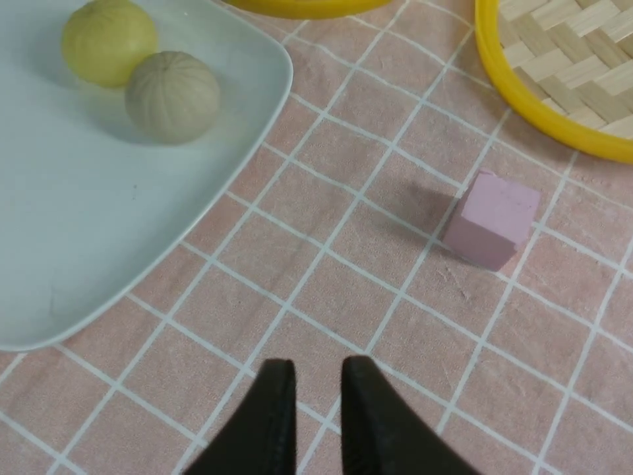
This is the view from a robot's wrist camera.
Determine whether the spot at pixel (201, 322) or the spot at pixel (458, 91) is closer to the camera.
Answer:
spot at pixel (201, 322)
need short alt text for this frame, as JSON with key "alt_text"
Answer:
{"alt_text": "Wrist camera view of a tile-patterned surface with a pink block, a pale plate holding two round bun-like items, and a yellow-rimmed woven item, with dark gripper fingers at the bottom"}
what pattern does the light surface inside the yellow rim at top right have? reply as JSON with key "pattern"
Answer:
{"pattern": "woven"}
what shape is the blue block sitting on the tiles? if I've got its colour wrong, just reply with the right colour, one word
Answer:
Pink
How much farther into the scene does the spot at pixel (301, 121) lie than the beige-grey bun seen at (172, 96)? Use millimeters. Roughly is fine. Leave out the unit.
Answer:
51
